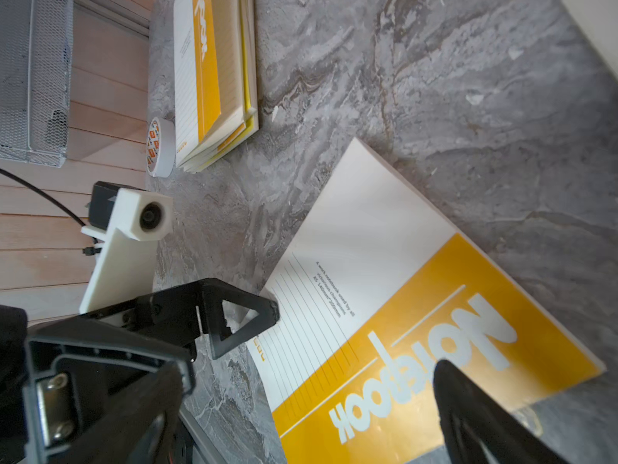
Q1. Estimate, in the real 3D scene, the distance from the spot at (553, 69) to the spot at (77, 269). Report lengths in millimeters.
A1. roughly 760 mm

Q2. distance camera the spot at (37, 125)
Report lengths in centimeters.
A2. roughly 47.2 cm

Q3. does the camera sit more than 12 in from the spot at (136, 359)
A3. nope

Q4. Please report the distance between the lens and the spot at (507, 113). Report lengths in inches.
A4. roughly 4.4 in

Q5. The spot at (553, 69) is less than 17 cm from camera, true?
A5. yep

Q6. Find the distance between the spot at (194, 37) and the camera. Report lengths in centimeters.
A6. roughly 27.4 cm

